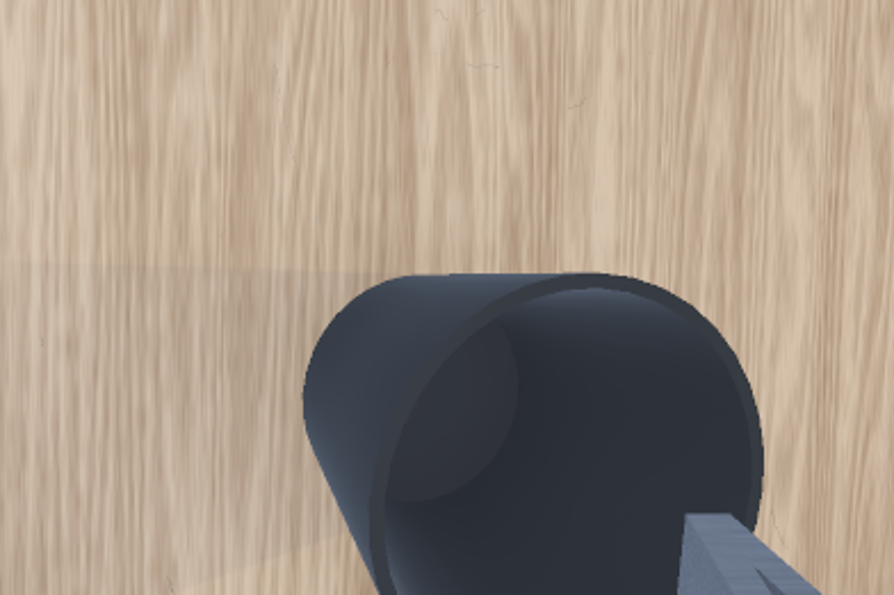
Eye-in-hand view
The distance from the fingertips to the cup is 203 mm.
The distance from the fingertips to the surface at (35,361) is 169 mm.
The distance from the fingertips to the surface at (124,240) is 169 mm.
